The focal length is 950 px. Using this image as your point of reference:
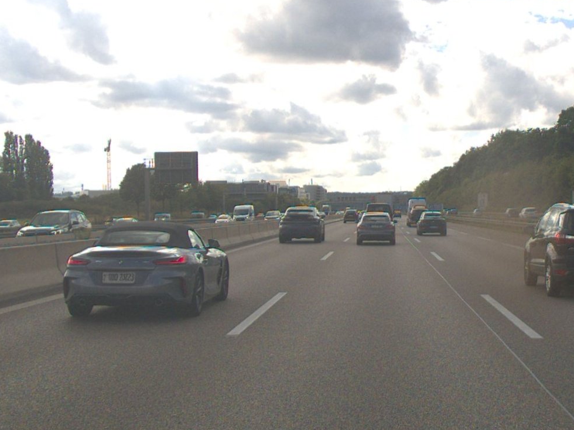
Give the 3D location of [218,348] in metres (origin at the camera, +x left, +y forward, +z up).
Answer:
(0.75, 10.71, -1.42)

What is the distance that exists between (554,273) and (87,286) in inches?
353

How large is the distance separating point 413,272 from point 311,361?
45.7 feet

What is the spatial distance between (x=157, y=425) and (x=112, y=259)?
4.86 meters

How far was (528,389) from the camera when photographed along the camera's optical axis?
26.1 feet

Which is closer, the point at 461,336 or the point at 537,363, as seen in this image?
the point at 537,363

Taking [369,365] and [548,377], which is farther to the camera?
[369,365]

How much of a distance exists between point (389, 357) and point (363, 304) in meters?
5.22

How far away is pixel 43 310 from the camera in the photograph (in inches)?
458

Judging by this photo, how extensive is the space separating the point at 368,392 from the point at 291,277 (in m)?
13.8

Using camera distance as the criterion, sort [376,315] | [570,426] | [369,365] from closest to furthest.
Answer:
[570,426]
[369,365]
[376,315]

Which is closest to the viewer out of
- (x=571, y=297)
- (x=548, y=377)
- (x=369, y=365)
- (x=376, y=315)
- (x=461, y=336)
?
(x=548, y=377)

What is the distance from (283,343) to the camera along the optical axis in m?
11.1

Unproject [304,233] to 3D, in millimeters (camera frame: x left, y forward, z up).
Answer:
(-837, 43460, -817)

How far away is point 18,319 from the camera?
13.9 metres

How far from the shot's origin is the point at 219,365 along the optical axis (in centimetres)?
950

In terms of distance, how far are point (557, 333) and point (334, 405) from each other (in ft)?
16.4

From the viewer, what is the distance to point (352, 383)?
27.8 ft

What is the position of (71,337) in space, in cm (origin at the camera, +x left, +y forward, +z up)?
(256, 1177, -141)

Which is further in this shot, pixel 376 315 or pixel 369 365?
pixel 376 315

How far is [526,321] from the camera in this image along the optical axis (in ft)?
41.7

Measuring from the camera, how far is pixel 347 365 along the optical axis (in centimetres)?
923

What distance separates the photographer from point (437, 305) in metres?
15.1
